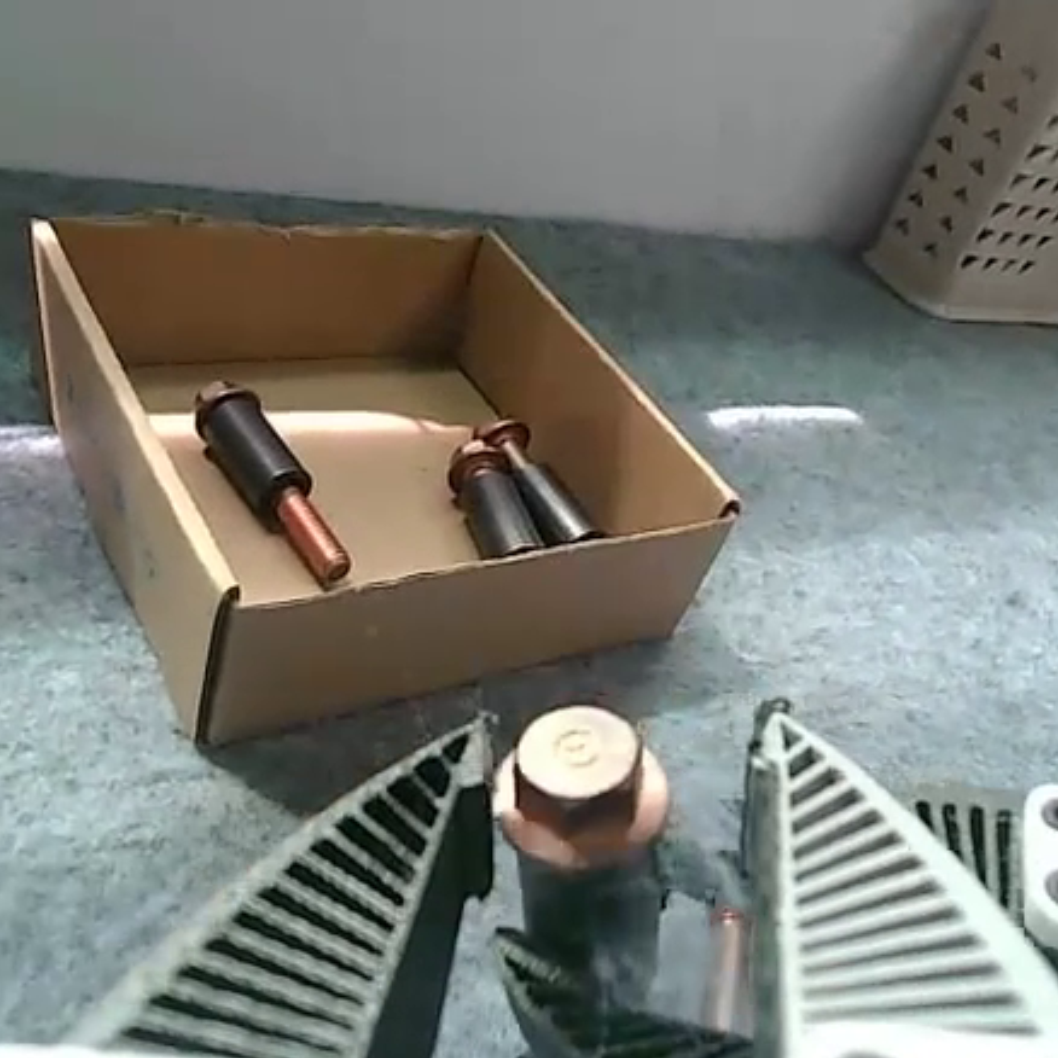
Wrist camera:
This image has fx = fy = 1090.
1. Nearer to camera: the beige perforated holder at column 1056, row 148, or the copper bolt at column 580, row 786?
copper bolt
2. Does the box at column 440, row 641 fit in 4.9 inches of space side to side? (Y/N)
N
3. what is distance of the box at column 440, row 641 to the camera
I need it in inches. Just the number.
10.7
